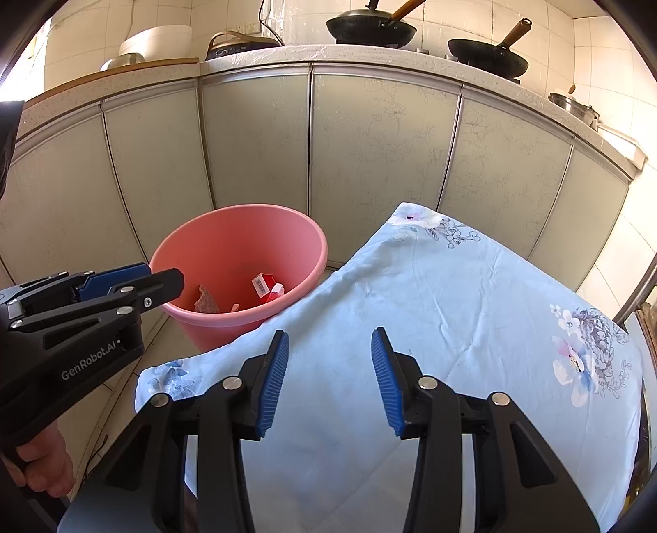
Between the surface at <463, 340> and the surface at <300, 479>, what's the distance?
7.2 in
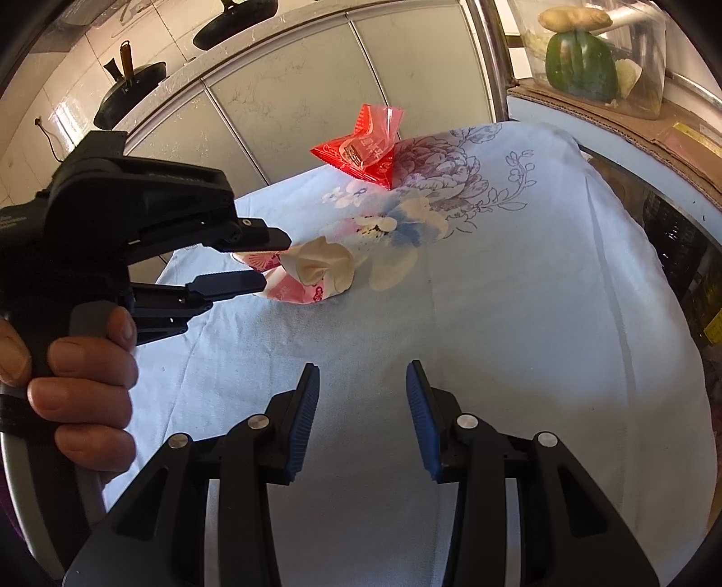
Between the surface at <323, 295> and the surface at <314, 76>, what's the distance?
25.6 in
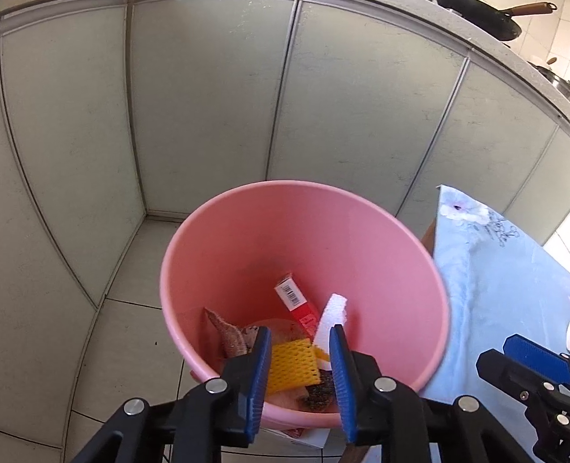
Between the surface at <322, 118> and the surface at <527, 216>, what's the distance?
31.4 in
